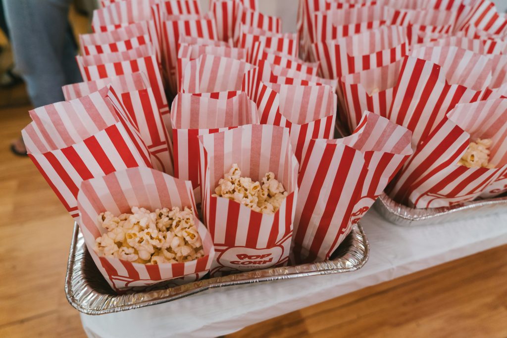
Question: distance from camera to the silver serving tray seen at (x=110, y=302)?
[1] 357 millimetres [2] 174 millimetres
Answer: 1

